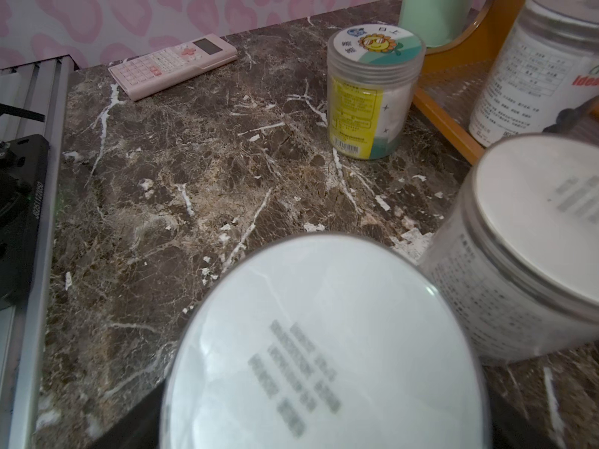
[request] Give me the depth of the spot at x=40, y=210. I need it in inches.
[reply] 10 inches
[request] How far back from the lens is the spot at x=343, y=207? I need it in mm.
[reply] 229 millimeters
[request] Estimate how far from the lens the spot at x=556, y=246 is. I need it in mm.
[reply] 85 millimeters
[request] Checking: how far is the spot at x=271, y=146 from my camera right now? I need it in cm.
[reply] 28 centimeters
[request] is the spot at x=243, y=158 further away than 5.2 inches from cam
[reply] yes
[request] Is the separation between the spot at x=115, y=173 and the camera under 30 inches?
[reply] yes
